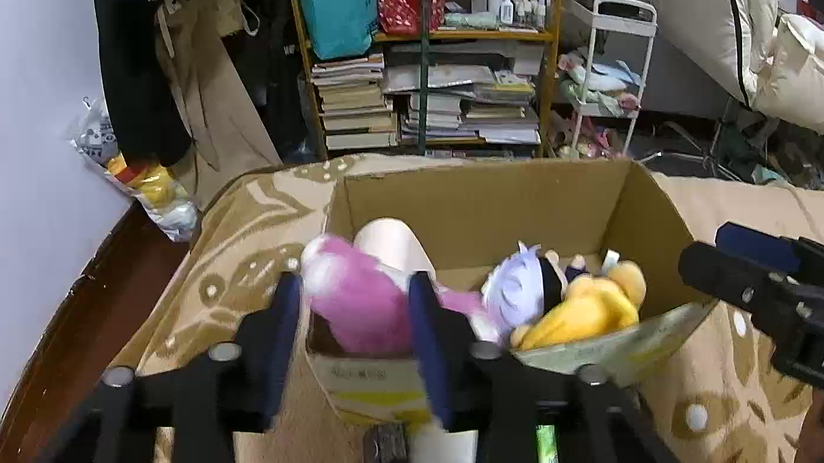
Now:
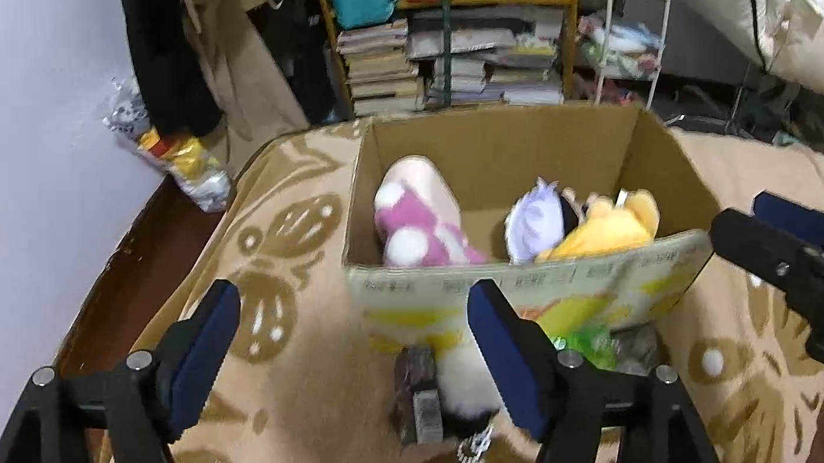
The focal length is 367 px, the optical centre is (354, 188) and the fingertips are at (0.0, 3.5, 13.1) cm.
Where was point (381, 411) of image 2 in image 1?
out of view
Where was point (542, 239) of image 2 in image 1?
[520, 311]
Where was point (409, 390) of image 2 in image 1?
out of view
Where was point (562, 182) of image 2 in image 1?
[544, 246]
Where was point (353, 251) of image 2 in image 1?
[318, 335]
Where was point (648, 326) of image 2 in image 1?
[630, 389]
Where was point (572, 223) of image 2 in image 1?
[554, 293]
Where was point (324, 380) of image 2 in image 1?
[290, 445]
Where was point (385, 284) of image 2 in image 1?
[354, 370]
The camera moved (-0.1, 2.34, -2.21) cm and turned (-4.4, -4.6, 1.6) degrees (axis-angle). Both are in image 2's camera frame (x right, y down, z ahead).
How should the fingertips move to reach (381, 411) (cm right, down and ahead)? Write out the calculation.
Same point in image 1: out of view, so can't triangulate
Estimated depth ≈ 22.2 cm
Right of the camera ≈ 1.9 cm
Down from the camera ≈ 15.7 cm
Offset = (right, down, depth) - fingertips = (1.9, 15.7, 22.2) - (0.0, 3.5, 13.1) = (1.9, 12.2, 9.1) cm
Between the fingers? no
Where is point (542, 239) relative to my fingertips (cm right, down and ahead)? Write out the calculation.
Same point in image 1: (520, 311)
Lens distortion: too large to triangulate
Estimated depth ≈ 24.1 cm
Right of the camera ≈ 13.7 cm
Down from the camera ≈ 3.7 cm
Offset = (right, down, depth) - fingertips = (13.7, 3.7, 24.1) - (0.0, 3.5, 13.1) = (13.7, 0.2, 11.0) cm
Between the fingers? no
